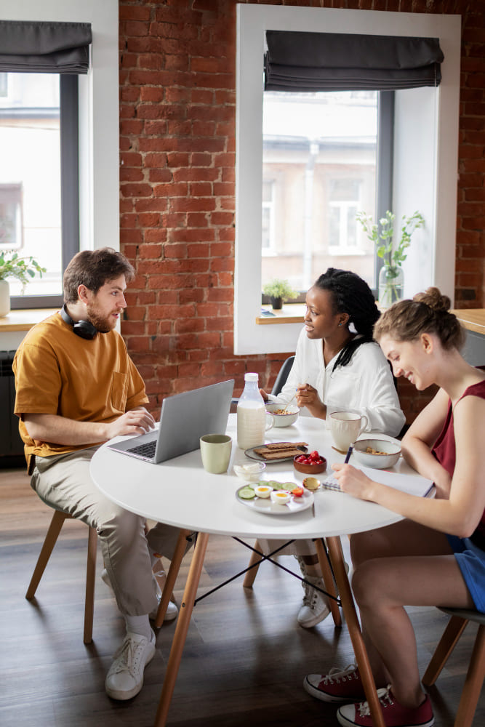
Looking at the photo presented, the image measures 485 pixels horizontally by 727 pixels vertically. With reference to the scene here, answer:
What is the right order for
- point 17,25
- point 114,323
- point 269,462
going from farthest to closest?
point 17,25 > point 114,323 > point 269,462

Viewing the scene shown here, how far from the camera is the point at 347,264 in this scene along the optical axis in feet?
15.0

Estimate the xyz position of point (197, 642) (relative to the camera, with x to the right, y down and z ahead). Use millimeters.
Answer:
(-143, 883, 2301)

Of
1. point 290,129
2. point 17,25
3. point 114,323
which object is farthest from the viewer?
point 290,129

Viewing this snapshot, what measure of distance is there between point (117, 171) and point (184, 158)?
376mm

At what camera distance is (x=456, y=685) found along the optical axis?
2.09 m

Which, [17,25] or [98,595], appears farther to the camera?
[17,25]

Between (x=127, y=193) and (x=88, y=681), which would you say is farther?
(x=127, y=193)

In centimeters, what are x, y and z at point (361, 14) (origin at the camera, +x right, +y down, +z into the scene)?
(65, -190, 395)

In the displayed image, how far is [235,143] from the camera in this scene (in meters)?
3.98

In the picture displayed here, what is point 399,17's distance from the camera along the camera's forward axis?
401cm

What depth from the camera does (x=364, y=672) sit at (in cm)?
180

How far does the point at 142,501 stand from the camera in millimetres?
1711

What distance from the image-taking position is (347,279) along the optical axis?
2662 mm

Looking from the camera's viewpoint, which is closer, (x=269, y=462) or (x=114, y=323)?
(x=269, y=462)

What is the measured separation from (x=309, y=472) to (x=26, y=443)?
1045mm

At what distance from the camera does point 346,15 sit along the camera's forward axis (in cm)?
393

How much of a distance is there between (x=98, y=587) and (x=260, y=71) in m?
2.72

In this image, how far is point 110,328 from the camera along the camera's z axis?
249 cm

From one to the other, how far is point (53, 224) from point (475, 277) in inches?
99.6

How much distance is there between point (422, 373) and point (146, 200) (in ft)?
8.06

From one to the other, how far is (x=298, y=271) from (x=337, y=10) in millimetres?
1457

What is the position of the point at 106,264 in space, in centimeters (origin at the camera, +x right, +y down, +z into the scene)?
(-46, -33, 245)
